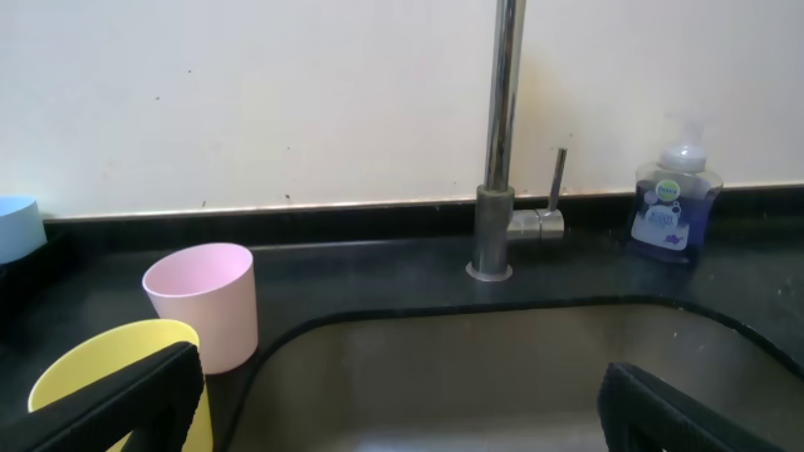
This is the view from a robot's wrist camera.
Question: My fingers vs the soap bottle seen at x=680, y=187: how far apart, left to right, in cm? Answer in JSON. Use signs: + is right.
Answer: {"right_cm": 28}

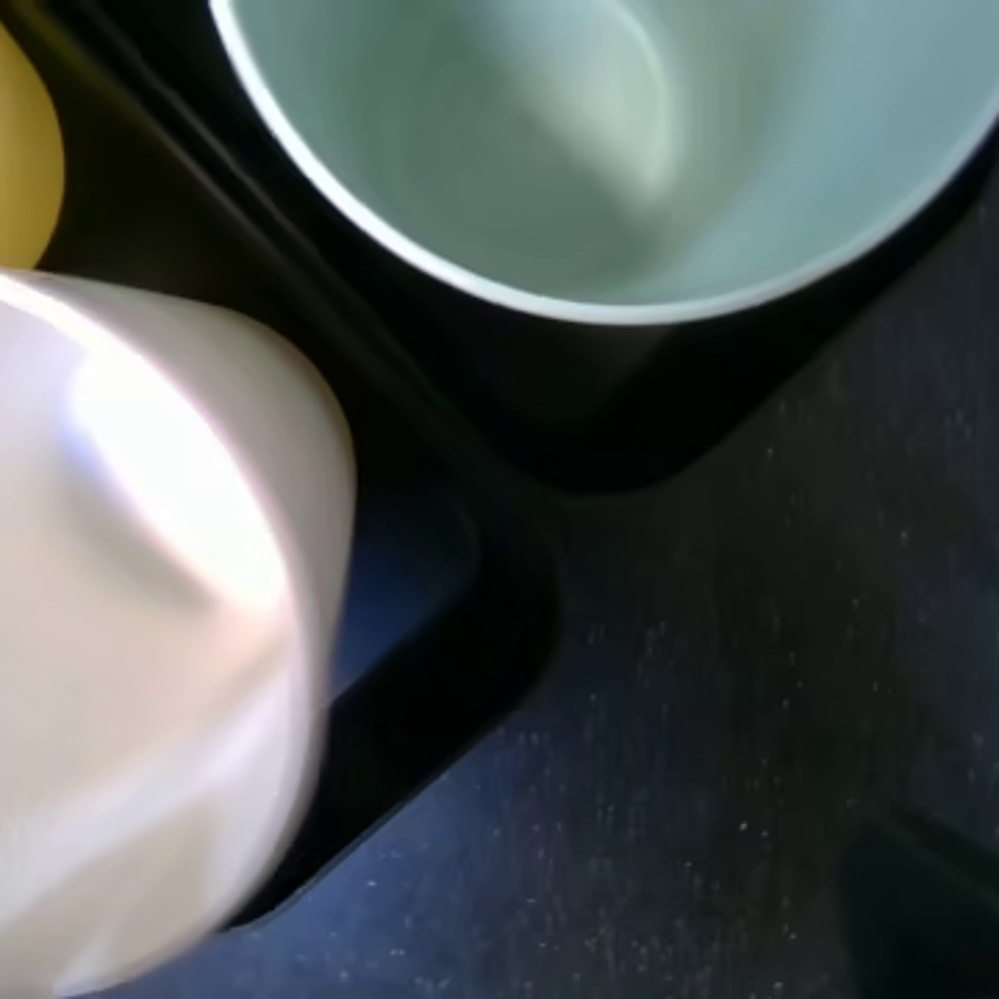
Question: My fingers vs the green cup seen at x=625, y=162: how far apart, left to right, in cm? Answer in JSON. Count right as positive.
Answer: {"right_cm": 4}

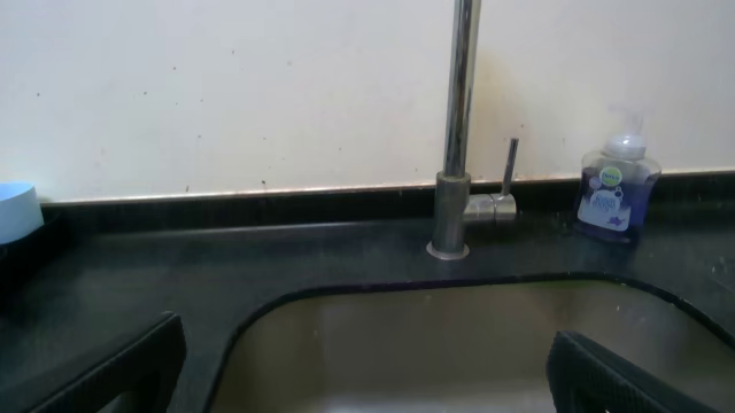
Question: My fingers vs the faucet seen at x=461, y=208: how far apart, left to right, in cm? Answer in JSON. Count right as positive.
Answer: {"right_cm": 10}

